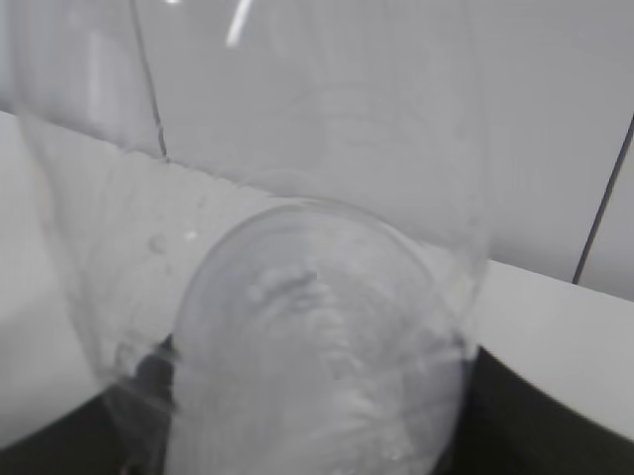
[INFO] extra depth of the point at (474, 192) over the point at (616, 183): 5 cm
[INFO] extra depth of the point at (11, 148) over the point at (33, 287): 20 cm
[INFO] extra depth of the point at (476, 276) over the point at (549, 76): 6 cm
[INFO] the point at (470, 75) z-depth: 33 cm
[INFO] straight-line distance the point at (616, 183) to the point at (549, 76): 8 cm
